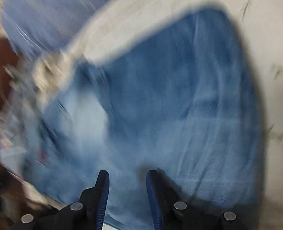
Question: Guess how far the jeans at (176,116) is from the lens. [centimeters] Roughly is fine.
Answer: 13 centimeters.

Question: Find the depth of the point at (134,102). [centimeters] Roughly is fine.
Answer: 17 centimeters.

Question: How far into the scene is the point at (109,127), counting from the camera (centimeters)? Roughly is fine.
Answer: 19 centimeters.

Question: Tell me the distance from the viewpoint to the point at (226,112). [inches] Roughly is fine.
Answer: 4 inches.

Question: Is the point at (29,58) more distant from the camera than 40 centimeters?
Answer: Yes.

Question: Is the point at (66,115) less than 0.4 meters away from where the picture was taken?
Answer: Yes.

